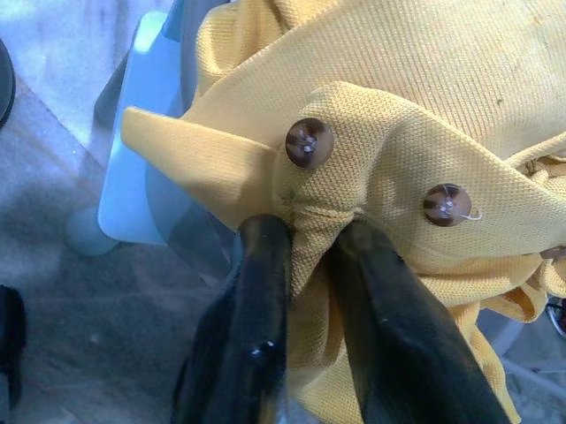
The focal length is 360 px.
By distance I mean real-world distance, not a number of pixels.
The spot at column 441, row 101 and the spot at column 430, row 112 sit about ten millimetres from each other.
The spot at column 260, row 212 and the spot at column 26, row 298 sit about six hundred thirty-seven millimetres from each other.
The spot at column 99, row 89 and the spot at column 316, row 128 sit about six hundred eighty-nine millimetres from each other.
The photo places the spot at column 260, row 212 at a depth of ninety-seven millimetres.
